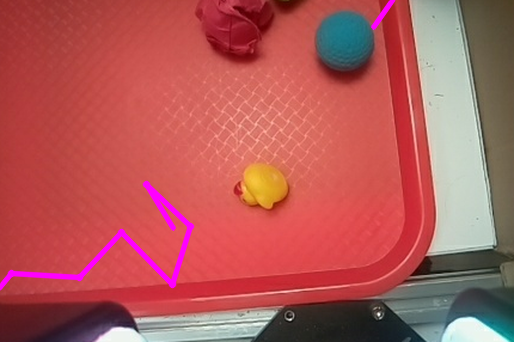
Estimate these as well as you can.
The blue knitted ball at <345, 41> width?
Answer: 0.040 m
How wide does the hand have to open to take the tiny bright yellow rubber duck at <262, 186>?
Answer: 0.033 m
